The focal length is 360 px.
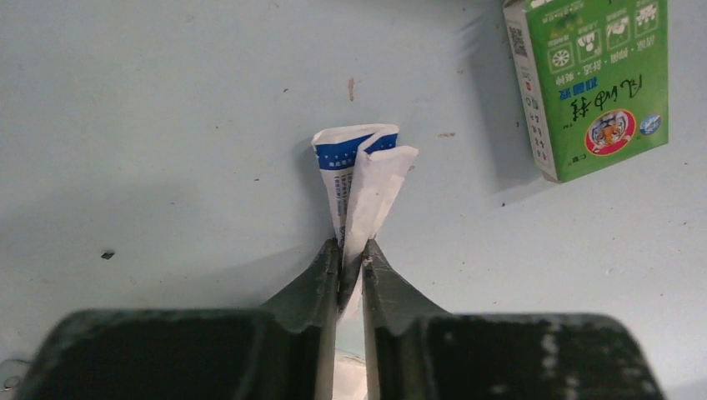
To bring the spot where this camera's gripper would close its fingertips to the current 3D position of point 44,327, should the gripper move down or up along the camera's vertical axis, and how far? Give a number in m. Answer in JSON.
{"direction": "down", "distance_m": 0.042}

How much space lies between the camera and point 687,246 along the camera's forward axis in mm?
160

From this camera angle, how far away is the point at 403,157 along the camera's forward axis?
121 millimetres

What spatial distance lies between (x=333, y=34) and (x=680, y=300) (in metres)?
0.211

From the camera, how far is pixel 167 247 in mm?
148

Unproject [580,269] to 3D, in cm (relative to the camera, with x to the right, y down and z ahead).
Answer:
(10.4, 3.2, 16.5)

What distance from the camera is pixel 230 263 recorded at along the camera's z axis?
0.154 metres

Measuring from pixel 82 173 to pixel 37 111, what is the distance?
2.4cm

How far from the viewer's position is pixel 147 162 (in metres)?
0.127

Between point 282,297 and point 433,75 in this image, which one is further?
point 433,75

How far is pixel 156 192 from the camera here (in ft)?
0.441

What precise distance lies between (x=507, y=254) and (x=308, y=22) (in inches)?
4.85

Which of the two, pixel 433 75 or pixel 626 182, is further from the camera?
pixel 626 182

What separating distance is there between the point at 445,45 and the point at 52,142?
0.135 m

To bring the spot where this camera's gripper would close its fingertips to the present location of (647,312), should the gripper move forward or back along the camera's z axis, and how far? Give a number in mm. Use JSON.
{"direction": "forward", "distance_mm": 34}

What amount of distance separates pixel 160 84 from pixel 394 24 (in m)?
0.076

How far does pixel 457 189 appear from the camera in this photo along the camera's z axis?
13.9cm

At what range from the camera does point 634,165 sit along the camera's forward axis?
0.136 metres

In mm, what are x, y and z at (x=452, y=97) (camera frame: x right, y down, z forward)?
(32, -34, 120)

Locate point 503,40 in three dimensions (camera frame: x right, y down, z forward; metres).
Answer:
(0.046, -0.050, 0.111)

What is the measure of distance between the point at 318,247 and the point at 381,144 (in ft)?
0.176

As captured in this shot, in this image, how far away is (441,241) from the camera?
152 mm

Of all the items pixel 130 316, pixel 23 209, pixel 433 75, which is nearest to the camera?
pixel 130 316

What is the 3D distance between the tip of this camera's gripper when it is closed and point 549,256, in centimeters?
8.9

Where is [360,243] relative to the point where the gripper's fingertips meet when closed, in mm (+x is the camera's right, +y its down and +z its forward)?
(3, -3, -15)

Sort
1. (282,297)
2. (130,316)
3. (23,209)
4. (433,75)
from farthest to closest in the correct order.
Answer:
(23,209) > (433,75) > (282,297) > (130,316)
